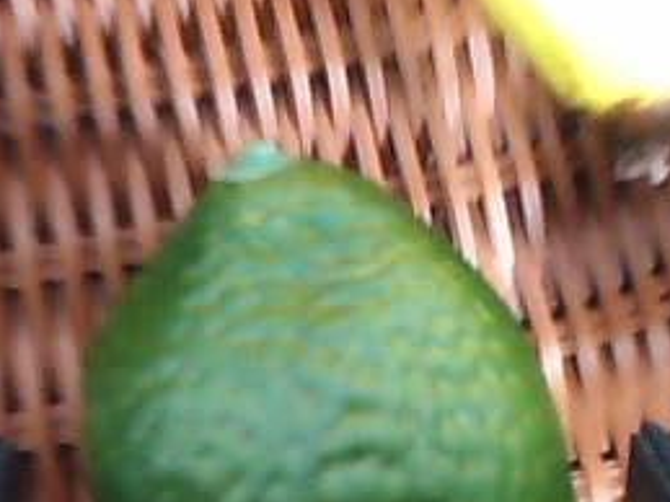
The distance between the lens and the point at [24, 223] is 160 millimeters.
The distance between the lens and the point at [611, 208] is 168 millimeters.
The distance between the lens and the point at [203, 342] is 115 millimeters.
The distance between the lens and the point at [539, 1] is 136 millimeters.
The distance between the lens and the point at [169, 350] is 117 millimeters.
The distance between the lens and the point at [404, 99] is 165 millimeters.
